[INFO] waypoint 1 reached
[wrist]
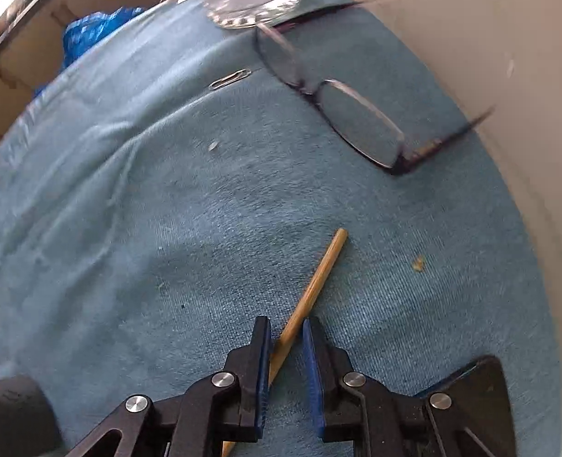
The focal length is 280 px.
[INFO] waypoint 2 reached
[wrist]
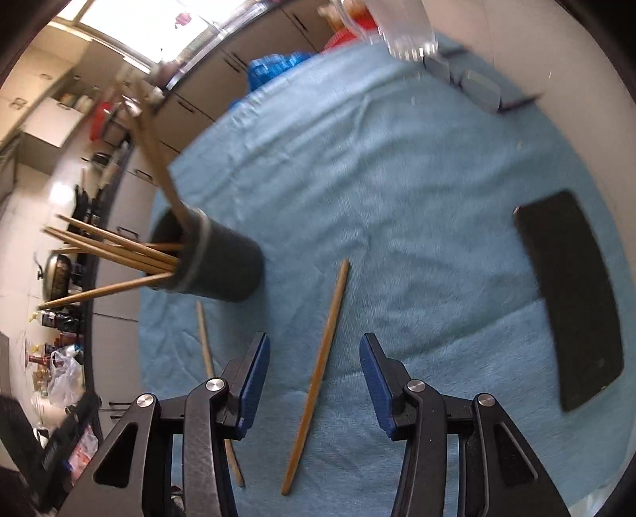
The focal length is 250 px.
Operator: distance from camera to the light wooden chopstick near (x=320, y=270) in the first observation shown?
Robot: I'd estimate 127 mm.
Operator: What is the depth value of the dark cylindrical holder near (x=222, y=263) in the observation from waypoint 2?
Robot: Maybe 204 mm.
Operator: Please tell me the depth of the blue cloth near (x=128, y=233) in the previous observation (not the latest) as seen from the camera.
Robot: 155 mm from the camera.
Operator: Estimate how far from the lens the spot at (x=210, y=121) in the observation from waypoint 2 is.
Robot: Roughly 1176 mm.
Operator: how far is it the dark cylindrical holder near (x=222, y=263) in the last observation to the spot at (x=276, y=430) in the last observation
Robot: Just about 166 mm.
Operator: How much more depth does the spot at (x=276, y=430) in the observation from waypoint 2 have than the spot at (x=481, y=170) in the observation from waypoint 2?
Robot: The gap is 39 mm.
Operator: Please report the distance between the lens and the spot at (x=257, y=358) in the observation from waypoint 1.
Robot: Depth: 90 mm.
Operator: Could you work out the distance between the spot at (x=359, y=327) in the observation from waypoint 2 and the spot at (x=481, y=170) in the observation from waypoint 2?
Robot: Looks like 173 mm.
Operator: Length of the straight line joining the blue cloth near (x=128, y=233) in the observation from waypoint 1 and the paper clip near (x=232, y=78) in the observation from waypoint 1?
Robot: Just about 120 mm.
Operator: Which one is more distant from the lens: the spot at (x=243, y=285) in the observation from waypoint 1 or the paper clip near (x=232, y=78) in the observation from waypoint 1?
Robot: The paper clip near (x=232, y=78) in the observation from waypoint 1 is further away.
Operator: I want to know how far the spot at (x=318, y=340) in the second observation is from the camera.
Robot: Roughly 202 mm from the viewpoint.
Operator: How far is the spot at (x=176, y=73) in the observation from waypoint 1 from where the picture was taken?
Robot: The depth is 181 mm.
